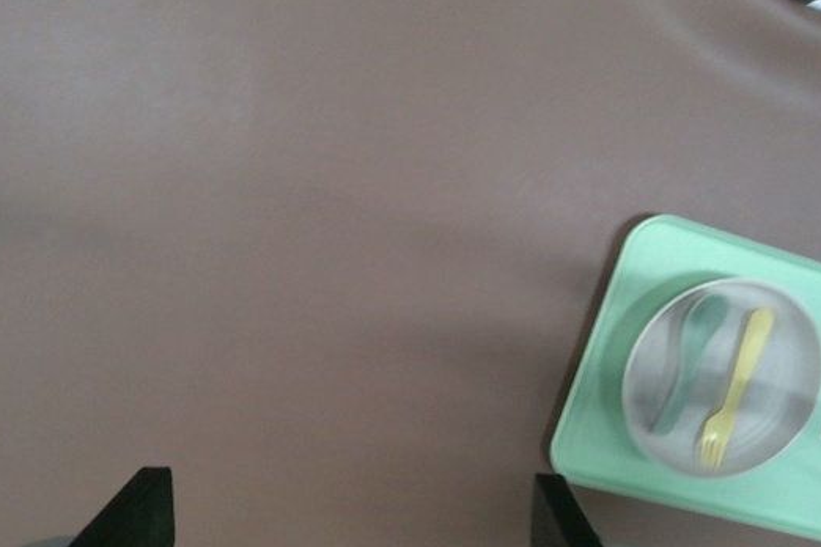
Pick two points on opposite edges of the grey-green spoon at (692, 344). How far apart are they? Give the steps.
Physical size ≈ 14.2 cm
Endpoints: (653, 432), (716, 293)
Size in the image = sqrt((716 - 653)^2 + (432 - 293)^2) = 153 px
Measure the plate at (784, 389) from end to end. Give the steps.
Physical size ≈ 19.4 cm
Endpoints: (677, 470), (770, 284)
Size in the image = sqrt((770 - 677)^2 + (470 - 284)^2) = 208 px
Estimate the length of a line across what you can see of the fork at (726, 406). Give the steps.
Physical size ≈ 16.2 cm
Endpoints: (704, 466), (763, 309)
Size in the image = sqrt((763 - 704)^2 + (466 - 309)^2) = 168 px
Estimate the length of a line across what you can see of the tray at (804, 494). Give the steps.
Physical size ≈ 27.3 cm
Endpoints: (712, 515), (774, 249)
Size in the image = sqrt((774 - 712)^2 + (515 - 249)^2) = 273 px
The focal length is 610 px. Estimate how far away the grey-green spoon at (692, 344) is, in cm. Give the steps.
Distance from the camera = focal length * physical size / size in the image = 610 * 14.2 / 153 = 56.6 cm
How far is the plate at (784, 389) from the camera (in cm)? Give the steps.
Distance from the camera = focal length * physical size / size in the image = 610 * 19.4 / 208 = 56.9 cm
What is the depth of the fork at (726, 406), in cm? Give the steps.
Distance from the camera = focal length * physical size / size in the image = 610 * 16.2 / 168 = 58.8 cm
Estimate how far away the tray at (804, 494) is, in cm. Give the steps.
Distance from the camera = focal length * physical size / size in the image = 610 * 27.3 / 273 = 61.0 cm
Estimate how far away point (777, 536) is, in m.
0.63
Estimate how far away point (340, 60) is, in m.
0.50
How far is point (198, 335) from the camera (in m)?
0.53
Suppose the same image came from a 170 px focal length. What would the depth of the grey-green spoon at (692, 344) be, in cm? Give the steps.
Distance from the camera = focal length * physical size / size in the image = 170 * 14.2 / 153 = 15.8 cm
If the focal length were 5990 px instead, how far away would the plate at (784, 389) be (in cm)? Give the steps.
Distance from the camera = focal length * physical size / size in the image = 5990 * 19.4 / 208 = 558.7 cm
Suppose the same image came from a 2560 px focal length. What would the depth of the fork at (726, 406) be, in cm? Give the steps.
Distance from the camera = focal length * physical size / size in the image = 2560 * 16.2 / 168 = 246.9 cm
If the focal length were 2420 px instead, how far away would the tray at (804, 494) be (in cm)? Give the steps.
Distance from the camera = focal length * physical size / size in the image = 2420 * 27.3 / 273 = 242.0 cm
